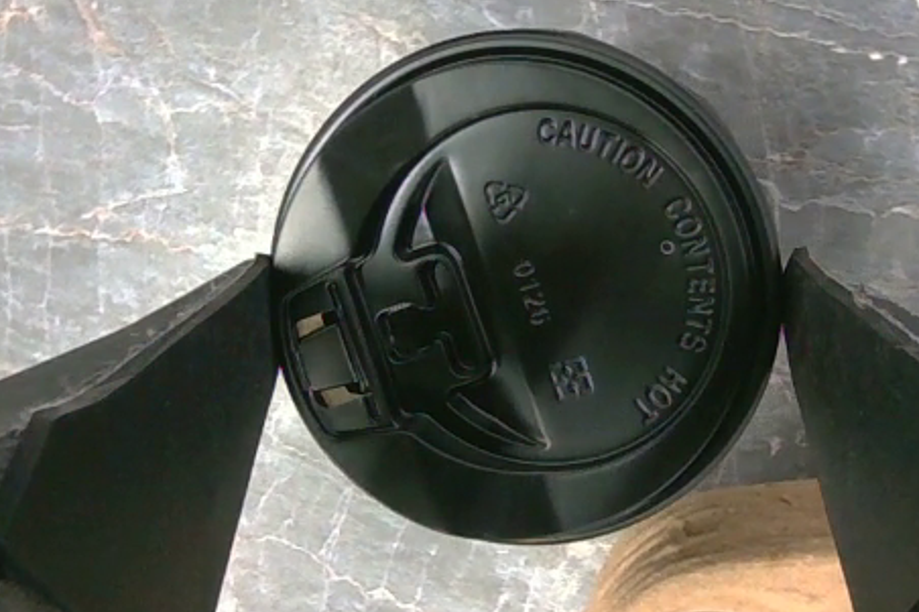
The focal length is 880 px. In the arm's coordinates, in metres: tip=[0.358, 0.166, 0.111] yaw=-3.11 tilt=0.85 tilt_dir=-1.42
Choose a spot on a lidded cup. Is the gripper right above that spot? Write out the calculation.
Lidded cup: at (527, 308)
Going straight down, the gripper lands at: (531, 276)
Gap right in the picture ≈ 0.000 m
Gap up in the picture ≈ -0.004 m
Picture right, in the arm's axes = (cos(yaw), sin(yaw)) = (cos(-3.11), sin(-3.11)) = (-1.000, -0.032)
Picture up, in the arm's axes = (-sin(yaw), cos(yaw)) = (0.032, -1.000)
Move = gap right × picture right + gap up × picture up = 0.000 × (-1.000, -0.032) + (-0.004) × (0.032, -1.000) = (0.000, 0.004) m
New position = tip + move = (0.358, 0.166) + (0.000, 0.004) = (0.358, 0.170) m
Length of the move = √(0.000² + 0.004²) = 0.004 m
Lined up (within 0.02 m)? 0.004 < 0.02, so yes
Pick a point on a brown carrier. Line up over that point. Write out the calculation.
Brown carrier: at (700, 582)
Going straight down, the gripper lands at: (531, 276)
Gap right in the picture ≈ 0.029 m
Gap up in the picture ≈ -0.066 m
Picture right, in the arm's axes = (cos(yaw), sin(yaw)) = (cos(-3.11), sin(-3.11)) = (-1.000, -0.032)
Picture up, in the arm's axes = (-sin(yaw), cos(yaw)) = (0.032, -1.000)
Move = gap right × picture right + gap up × picture up = 0.029 × (-1.000, -0.032) + (-0.066) × (0.032, -1.000) = (-0.031, 0.065) m
New position = tip + move = (0.358, 0.166) + (-0.031, 0.065) = (0.327, 0.231) m
Length of the move = √((-0.031)² + 0.065²) = 0.072 m
Lined up already (within 0.02 m)? 0.072 ≥ 0.02, so no
